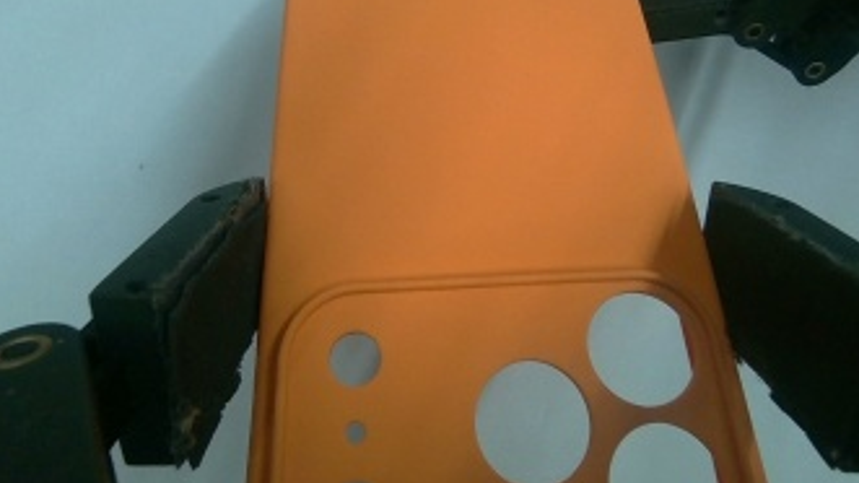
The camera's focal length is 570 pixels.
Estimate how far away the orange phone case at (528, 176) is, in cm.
9.3
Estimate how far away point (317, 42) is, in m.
0.104
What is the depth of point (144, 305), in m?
0.062
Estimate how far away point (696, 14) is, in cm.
15.2
